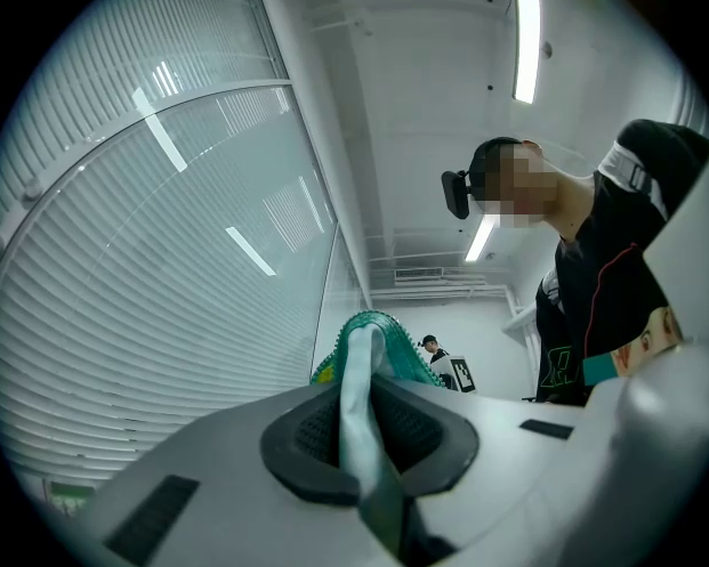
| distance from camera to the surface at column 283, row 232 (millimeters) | 732 |
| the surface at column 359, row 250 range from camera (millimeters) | 2311 |
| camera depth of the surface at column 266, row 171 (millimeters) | 597 |
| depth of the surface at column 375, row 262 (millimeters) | 3420 |
